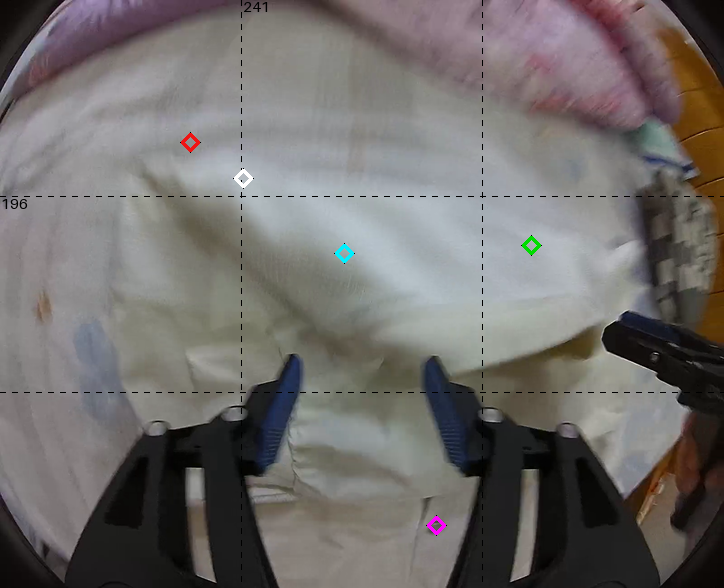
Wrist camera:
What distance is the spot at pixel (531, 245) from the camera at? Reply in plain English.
Roughly 21.9 cm from the viewpoint.
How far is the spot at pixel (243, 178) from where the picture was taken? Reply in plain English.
17.8 cm.
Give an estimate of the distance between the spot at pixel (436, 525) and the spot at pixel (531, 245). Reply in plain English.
Looks like 26.2 cm.
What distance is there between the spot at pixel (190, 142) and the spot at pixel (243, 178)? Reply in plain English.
I'd say 7.2 cm.
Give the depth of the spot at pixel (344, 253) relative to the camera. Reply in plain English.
Close to 18.1 cm.
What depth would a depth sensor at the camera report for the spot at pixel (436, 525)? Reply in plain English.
Roughly 16.7 cm.
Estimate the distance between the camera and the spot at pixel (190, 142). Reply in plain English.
Around 17.7 cm.
